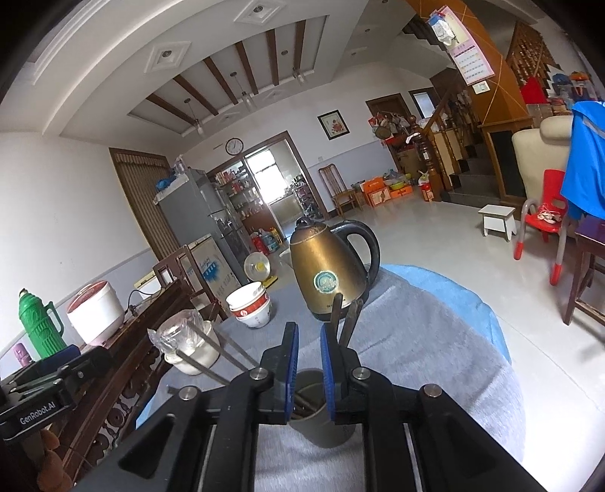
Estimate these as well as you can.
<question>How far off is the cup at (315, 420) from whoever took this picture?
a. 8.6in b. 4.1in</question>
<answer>a.</answer>
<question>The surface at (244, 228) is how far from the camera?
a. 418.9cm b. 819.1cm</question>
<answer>a.</answer>
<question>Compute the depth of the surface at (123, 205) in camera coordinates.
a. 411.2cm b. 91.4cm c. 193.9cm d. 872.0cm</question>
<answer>c.</answer>
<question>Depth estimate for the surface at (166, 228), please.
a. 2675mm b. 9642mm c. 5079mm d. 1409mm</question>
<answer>a.</answer>
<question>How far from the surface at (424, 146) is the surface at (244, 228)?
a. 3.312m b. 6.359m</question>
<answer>a.</answer>
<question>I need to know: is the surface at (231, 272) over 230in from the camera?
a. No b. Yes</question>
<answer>a.</answer>
